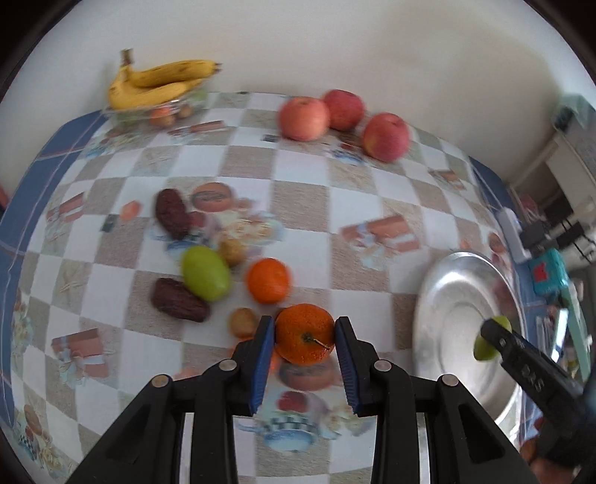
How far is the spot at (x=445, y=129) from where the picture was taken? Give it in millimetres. 384 mm
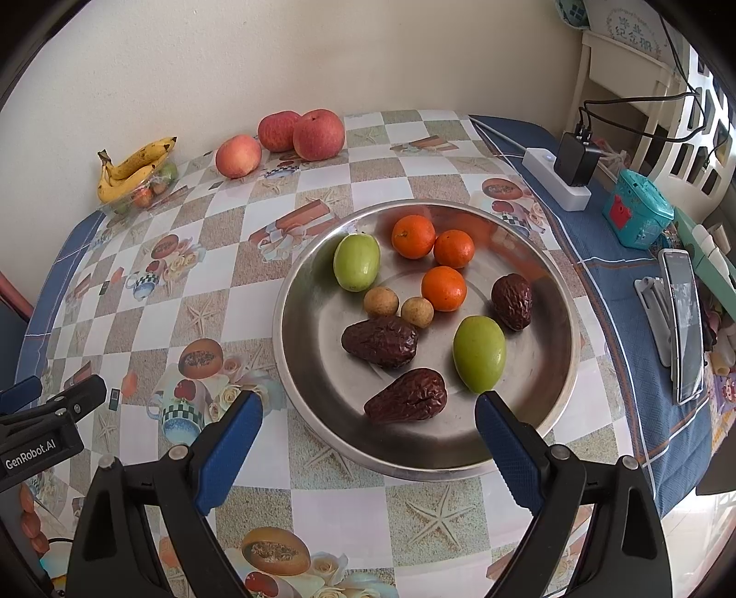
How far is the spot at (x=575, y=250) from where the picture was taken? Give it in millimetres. 240 mm
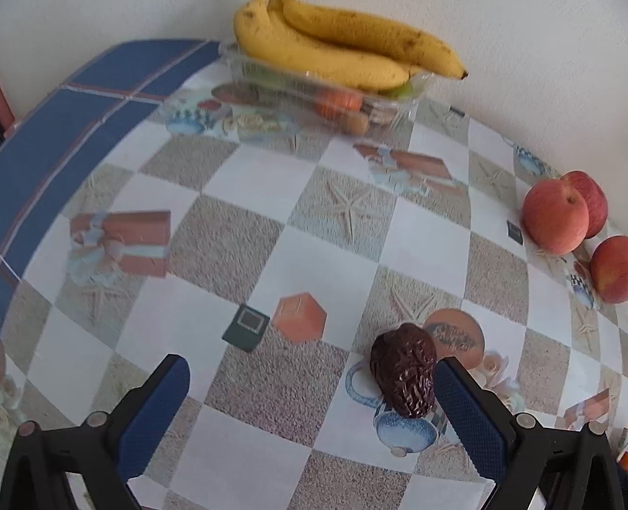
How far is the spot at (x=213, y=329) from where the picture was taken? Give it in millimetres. 158 mm
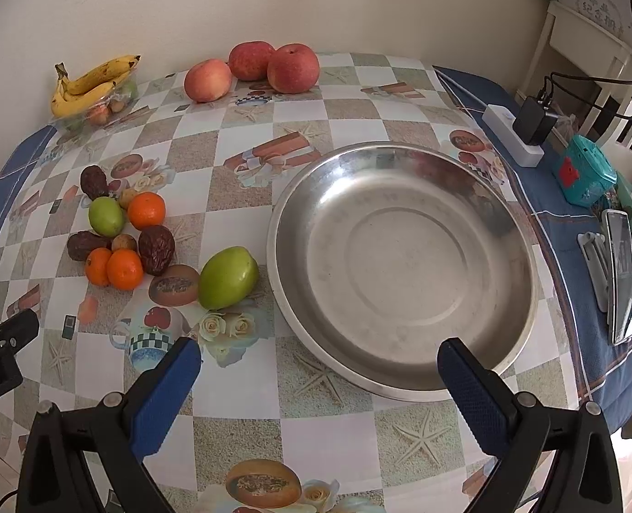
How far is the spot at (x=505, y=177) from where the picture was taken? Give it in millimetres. 282 mm
